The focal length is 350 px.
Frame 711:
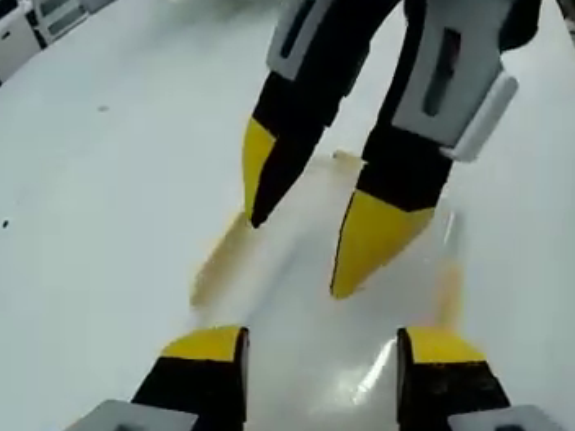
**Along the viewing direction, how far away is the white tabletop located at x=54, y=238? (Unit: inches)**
About 11.9 in from the camera.

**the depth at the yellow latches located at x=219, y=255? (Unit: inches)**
It's about 10.2 in away.

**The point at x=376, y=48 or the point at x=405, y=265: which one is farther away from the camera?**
The point at x=376, y=48.

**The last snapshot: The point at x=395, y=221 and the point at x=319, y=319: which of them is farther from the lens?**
the point at x=319, y=319

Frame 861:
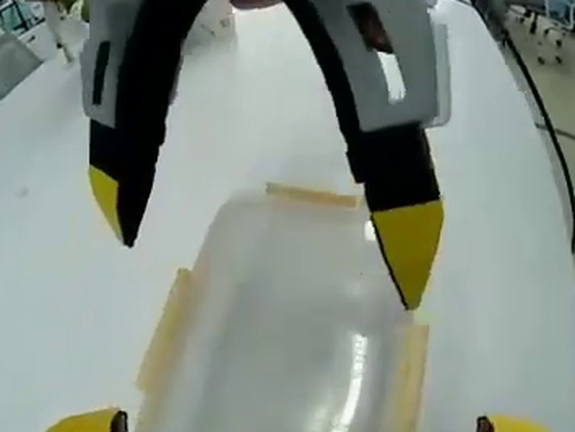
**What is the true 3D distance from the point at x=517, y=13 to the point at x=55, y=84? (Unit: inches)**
150.1 in or so.

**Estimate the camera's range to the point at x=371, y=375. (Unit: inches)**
It's roughly 7.3 in from the lens.

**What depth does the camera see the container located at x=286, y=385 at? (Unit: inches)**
The container located at x=286, y=385 sits about 7.4 in away.

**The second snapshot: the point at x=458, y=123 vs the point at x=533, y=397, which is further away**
Looks like the point at x=458, y=123.

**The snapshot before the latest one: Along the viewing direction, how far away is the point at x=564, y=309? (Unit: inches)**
Somewhere near 7.3 in.

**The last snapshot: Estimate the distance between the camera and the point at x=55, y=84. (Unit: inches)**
Looks like 23.7 in.

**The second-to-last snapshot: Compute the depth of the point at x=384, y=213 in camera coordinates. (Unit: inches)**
Approximately 4.1 in.

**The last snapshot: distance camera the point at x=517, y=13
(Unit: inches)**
The depth is 96.9 in.

